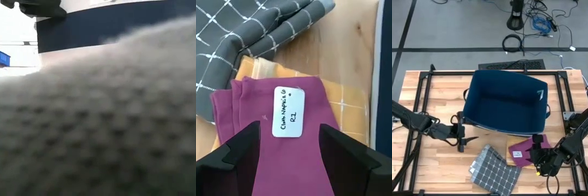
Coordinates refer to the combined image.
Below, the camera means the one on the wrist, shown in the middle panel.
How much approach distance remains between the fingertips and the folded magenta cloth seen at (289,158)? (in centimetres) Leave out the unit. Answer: 5.0
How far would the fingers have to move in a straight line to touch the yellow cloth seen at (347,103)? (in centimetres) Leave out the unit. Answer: 14.5
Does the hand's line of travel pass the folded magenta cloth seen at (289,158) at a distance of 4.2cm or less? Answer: no
